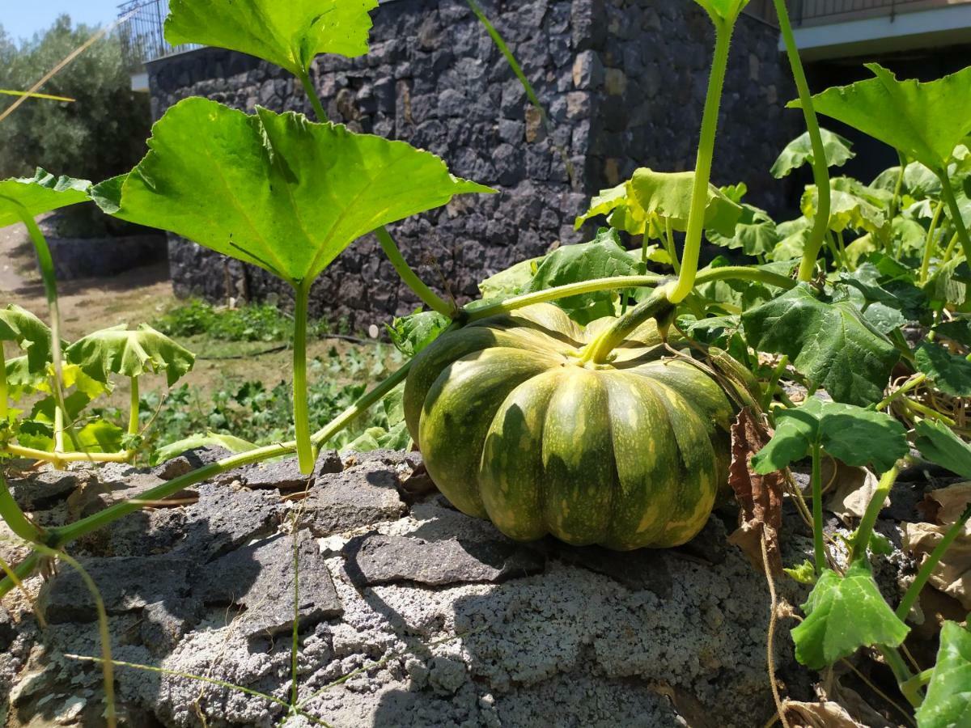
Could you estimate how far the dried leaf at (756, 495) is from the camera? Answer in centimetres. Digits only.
85.3
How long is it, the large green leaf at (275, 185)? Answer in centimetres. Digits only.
25.8
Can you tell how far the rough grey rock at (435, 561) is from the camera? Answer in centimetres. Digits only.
89.5
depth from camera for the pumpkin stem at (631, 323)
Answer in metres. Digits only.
0.919
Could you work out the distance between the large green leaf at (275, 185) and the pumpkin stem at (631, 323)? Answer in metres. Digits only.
0.288
